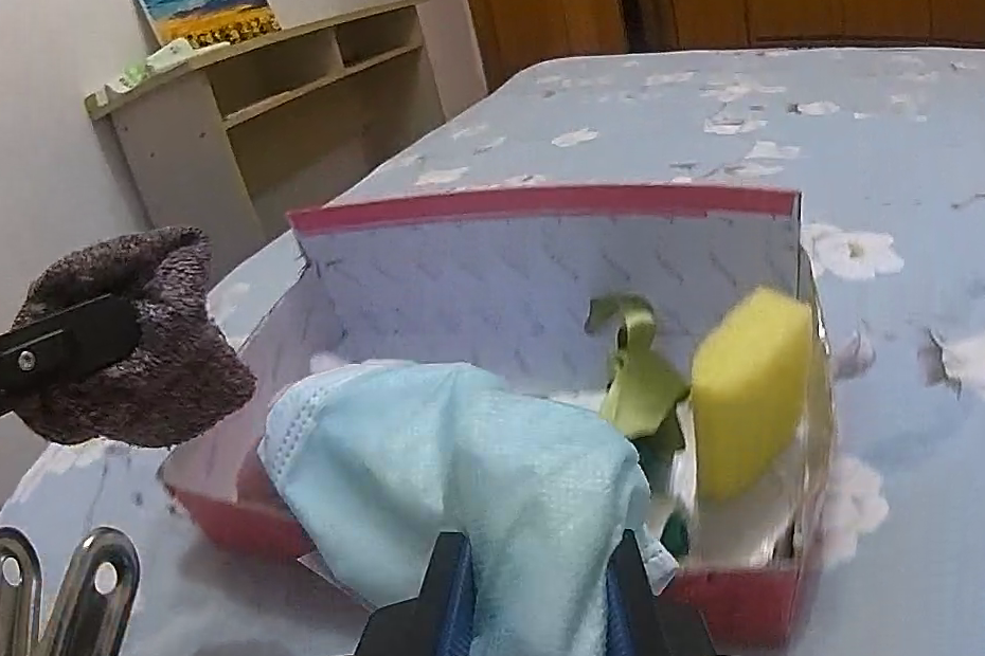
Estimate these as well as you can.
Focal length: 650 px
To help someone find the light blue face mask, should I tell them to look right of the yellow sponge in the image?
(A) yes
(B) no

B

Would shifting the yellow sponge to the right, in the camera's view, reduce its clearance from the light blue face mask?
(A) yes
(B) no

B

With only the camera's flash lighting them and equally reflective surfaces, which should I tell someone will look dimmer, the light blue face mask or the yellow sponge?
(A) the yellow sponge
(B) the light blue face mask

A

If the gripper traveled in a straight line from the camera to each object, which trip would be shorter, the yellow sponge or the light blue face mask?
(A) the yellow sponge
(B) the light blue face mask

B

